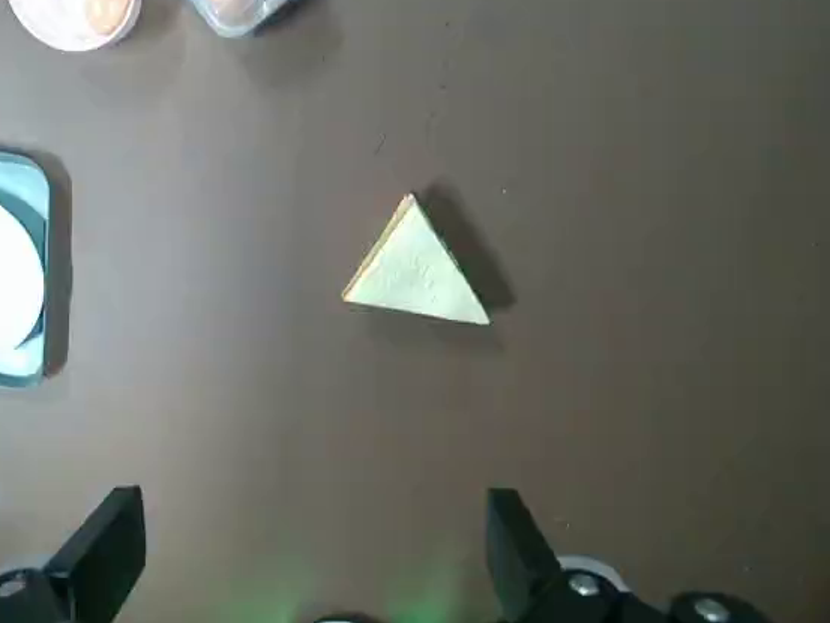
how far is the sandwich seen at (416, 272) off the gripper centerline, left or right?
Right 6.9 cm
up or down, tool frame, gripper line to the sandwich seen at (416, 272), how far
Up 2.7 cm
